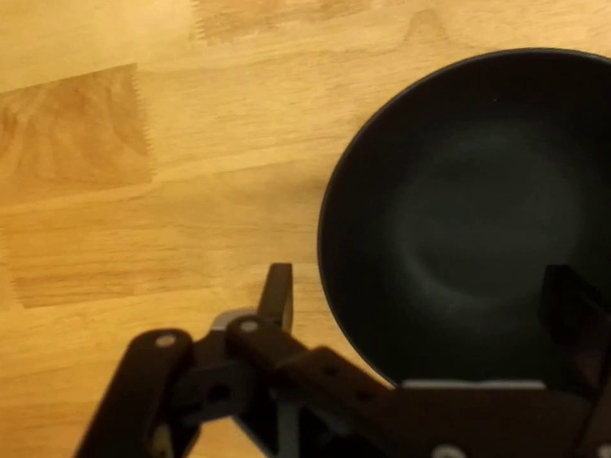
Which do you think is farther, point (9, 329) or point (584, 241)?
point (9, 329)

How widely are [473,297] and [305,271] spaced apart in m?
0.11

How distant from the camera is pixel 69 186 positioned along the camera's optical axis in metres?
0.33

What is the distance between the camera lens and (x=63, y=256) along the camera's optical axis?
13.57 inches

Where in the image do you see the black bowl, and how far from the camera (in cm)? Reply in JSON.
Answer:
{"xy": [505, 212], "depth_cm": 26.8}

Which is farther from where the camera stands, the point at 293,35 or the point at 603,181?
the point at 293,35

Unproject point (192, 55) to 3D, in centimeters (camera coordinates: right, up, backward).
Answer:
(-7.1, 10.9, -29.8)

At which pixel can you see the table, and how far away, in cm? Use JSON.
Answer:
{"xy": [97, 255], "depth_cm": 33.8}

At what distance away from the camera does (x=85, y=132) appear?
0.32 meters

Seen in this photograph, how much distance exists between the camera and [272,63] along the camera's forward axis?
0.29 meters

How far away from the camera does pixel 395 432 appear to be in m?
0.07

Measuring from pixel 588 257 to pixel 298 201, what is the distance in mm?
172

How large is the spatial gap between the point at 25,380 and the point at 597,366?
394mm

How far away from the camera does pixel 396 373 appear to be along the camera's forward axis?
24.1 centimetres

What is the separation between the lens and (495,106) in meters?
0.24

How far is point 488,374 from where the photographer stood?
0.819ft

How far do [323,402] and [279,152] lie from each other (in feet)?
0.75

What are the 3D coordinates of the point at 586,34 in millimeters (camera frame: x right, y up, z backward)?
(153, 106, -248)

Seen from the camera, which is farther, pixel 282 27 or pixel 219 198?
pixel 219 198
